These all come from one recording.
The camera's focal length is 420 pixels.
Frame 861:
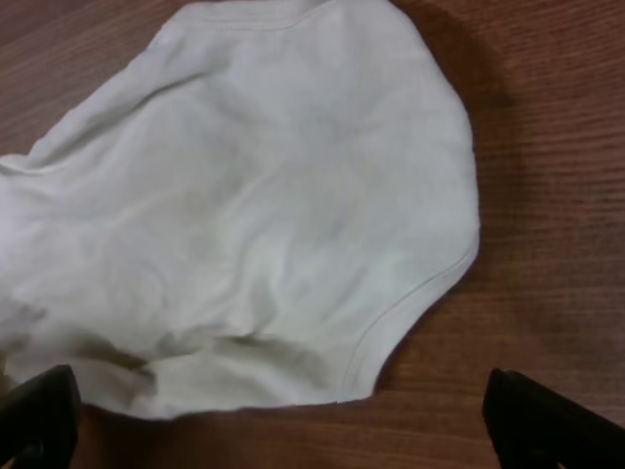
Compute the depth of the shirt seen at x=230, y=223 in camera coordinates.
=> approximately 0.211 metres
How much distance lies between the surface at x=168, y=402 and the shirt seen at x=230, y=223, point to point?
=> approximately 0.108 metres
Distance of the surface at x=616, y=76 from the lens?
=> approximately 0.152 metres
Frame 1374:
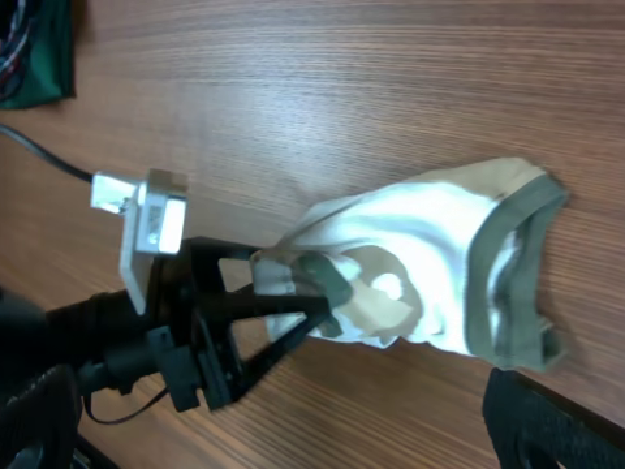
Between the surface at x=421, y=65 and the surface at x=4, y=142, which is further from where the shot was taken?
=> the surface at x=4, y=142
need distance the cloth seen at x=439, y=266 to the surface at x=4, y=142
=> approximately 0.618 metres
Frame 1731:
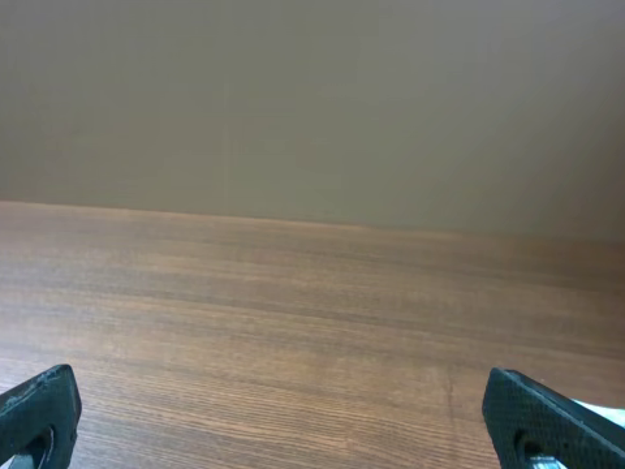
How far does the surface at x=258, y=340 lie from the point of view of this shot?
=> approximately 0.394 metres
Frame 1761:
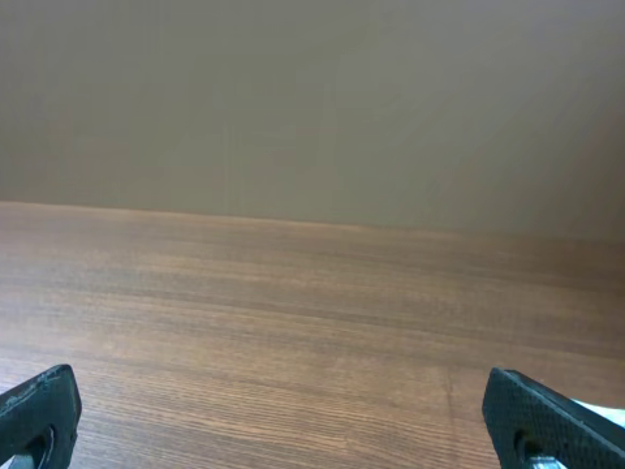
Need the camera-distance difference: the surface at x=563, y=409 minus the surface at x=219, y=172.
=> approximately -0.549 metres
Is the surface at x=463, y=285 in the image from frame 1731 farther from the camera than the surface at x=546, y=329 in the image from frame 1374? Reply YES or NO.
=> YES
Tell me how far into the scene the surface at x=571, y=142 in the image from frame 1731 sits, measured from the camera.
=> approximately 0.543 metres
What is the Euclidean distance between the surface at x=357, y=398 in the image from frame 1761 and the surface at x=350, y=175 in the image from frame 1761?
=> approximately 0.340 metres
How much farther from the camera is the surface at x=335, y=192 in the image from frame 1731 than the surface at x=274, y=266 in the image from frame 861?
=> 0.407 metres
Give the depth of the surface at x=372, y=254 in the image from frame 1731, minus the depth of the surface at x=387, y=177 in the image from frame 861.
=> 0.366 metres
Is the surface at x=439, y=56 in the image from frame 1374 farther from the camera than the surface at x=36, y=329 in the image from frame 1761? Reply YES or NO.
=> NO
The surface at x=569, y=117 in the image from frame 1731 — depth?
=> approximately 0.530 metres
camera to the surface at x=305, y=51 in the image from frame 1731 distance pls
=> approximately 0.533 metres
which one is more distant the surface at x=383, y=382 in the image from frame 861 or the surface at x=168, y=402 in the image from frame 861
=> the surface at x=168, y=402 in the image from frame 861
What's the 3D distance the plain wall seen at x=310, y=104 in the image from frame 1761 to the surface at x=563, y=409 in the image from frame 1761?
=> approximately 0.530 metres
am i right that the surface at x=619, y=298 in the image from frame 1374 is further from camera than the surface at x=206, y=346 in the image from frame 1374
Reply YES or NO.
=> YES
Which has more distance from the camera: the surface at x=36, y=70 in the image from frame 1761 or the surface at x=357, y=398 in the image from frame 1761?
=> the surface at x=36, y=70 in the image from frame 1761
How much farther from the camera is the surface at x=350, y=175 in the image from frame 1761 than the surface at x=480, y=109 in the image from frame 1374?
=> 0.324 metres
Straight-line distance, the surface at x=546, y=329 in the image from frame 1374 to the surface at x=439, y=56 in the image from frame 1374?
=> approximately 0.187 metres
